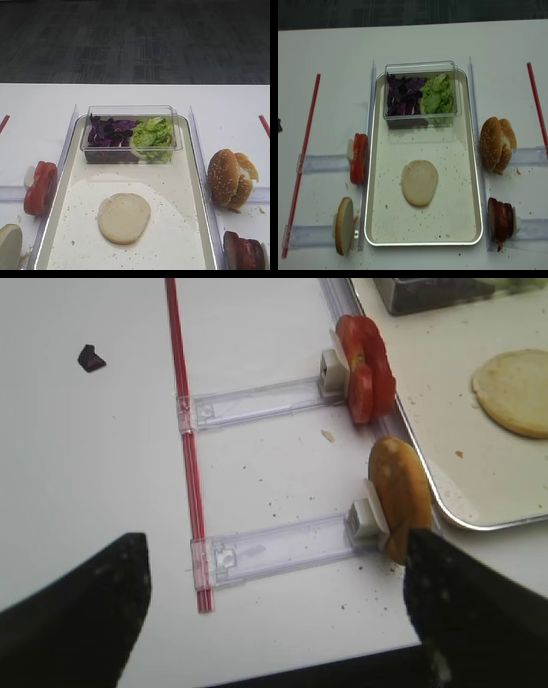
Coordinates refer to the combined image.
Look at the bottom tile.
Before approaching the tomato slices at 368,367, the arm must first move 7.4 cm to the right and 2.0 cm up.
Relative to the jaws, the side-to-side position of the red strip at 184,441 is 7.9 cm to the left.
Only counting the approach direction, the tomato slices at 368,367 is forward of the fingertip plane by 23.1 cm.
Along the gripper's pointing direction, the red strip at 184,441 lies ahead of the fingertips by 25.3 cm.
